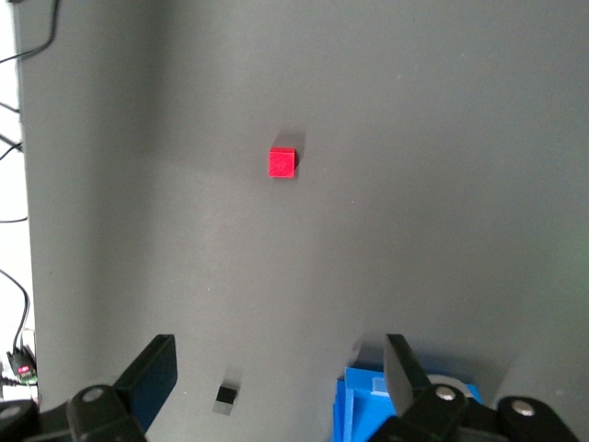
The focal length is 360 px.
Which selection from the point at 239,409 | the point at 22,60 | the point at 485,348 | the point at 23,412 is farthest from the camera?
the point at 239,409

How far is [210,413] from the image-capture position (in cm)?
74.9

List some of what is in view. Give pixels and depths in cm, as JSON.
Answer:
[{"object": "black cube", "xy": [224, 397], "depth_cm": 71.9}, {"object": "red cube", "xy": [282, 162], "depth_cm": 52.7}]

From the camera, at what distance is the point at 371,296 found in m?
0.628

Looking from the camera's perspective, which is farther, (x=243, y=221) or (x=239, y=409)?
(x=239, y=409)

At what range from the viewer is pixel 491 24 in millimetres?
466

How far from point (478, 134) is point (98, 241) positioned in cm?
63.5

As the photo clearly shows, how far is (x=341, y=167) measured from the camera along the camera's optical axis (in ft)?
1.789

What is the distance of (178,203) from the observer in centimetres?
57.9

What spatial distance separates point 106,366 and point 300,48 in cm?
69.1

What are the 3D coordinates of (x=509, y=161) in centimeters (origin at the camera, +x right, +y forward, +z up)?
(32.0, 53.2, 9.2)

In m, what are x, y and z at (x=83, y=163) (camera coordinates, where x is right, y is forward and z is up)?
(-0.335, 0.555, 0.093)

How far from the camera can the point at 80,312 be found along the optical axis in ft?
2.171

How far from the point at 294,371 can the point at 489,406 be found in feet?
1.322

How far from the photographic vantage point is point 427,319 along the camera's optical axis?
2.102 feet

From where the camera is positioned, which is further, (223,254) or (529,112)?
(223,254)

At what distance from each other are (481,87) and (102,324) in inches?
29.78

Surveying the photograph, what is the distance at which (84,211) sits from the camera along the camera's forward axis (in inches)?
22.99
